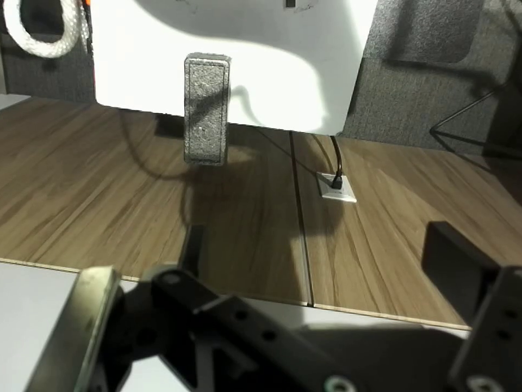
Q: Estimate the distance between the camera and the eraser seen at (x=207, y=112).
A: Its depth is about 43.5 cm.
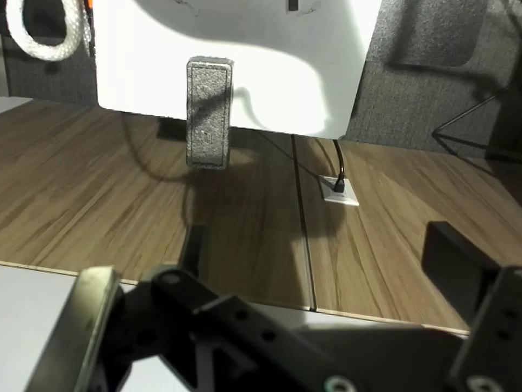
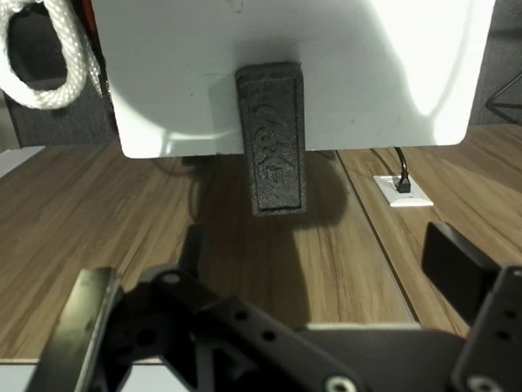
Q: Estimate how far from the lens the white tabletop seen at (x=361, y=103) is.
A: About 32.3 cm.
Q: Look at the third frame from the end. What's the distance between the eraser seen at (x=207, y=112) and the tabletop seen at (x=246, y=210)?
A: About 41.2 cm, straight-line.
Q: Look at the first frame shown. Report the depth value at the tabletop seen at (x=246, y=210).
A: Approximately 82.6 cm.
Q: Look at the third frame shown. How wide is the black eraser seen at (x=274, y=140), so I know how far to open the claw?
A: Probably around 4.7 cm.
